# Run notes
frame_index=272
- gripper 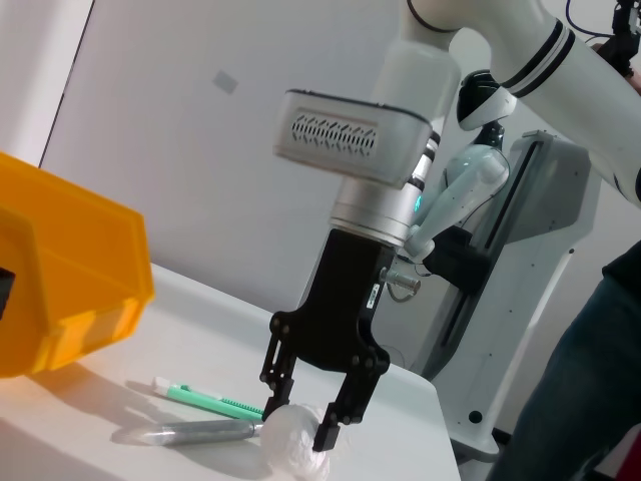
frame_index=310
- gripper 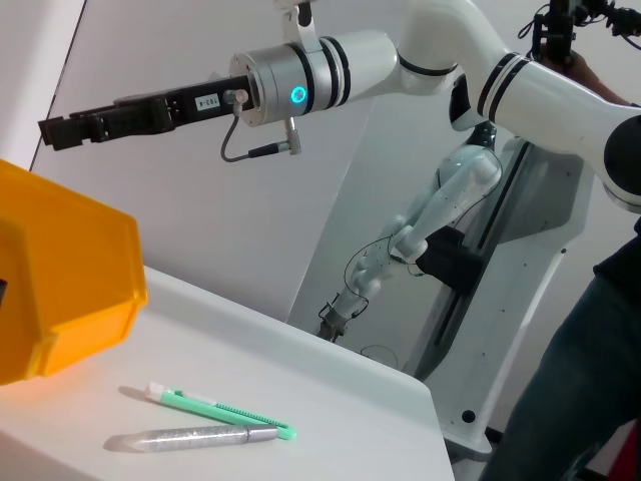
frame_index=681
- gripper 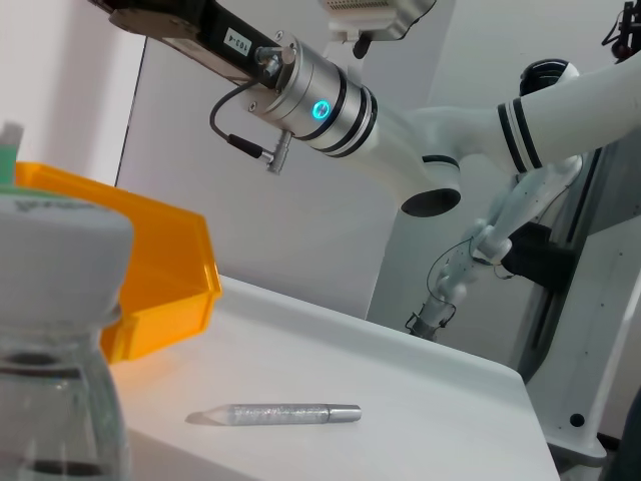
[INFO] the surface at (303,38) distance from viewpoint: 81.8 cm
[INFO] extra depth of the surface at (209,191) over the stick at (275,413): 42.0 cm
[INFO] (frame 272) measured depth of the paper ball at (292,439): 42.8 cm
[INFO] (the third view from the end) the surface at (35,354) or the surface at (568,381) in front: The surface at (35,354)
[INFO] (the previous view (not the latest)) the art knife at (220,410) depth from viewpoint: 48.8 cm
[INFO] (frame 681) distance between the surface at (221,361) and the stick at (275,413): 11.0 cm
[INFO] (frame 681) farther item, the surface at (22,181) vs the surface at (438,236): The surface at (438,236)
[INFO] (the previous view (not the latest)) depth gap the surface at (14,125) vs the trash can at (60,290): 25.6 cm
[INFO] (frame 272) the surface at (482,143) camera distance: 199.2 cm
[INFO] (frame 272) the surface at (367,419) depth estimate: 59.5 cm
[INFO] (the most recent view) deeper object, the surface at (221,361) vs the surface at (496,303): The surface at (496,303)
